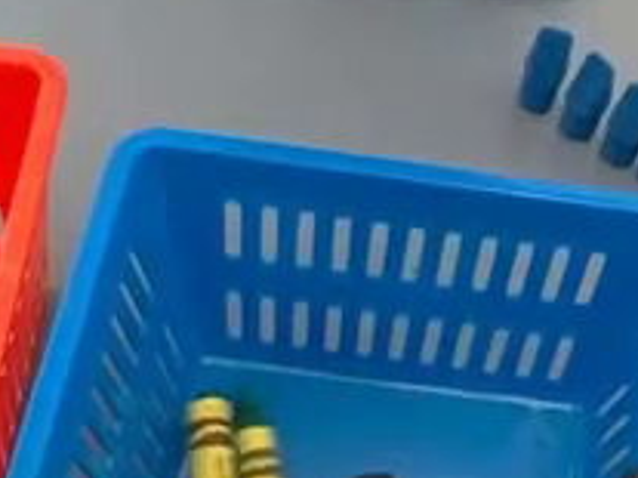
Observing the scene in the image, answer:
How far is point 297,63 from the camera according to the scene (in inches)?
10.99

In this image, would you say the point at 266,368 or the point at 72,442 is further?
the point at 266,368

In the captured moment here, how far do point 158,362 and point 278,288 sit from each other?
0.029 meters

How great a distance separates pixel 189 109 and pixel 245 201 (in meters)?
0.082

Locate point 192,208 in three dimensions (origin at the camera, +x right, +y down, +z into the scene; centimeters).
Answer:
(-2.3, -0.5, 19.4)

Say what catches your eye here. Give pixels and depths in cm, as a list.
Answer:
- blue tray (349, 300): 20.6 cm

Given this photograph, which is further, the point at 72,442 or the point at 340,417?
the point at 340,417

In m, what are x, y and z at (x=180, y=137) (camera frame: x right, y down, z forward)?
(-0.024, -0.018, 0.187)

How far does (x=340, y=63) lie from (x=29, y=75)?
0.105m

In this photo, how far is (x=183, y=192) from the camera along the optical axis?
0.629ft

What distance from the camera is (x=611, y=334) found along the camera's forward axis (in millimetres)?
200

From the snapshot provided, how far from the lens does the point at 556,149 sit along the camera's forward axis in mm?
265

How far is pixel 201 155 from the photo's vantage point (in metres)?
0.186

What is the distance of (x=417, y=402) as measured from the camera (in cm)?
21.7

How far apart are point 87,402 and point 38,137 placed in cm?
5.0

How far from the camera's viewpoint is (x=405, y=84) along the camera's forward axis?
0.276 metres

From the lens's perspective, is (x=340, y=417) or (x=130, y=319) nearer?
(x=130, y=319)

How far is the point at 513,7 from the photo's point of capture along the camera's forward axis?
0.296 meters
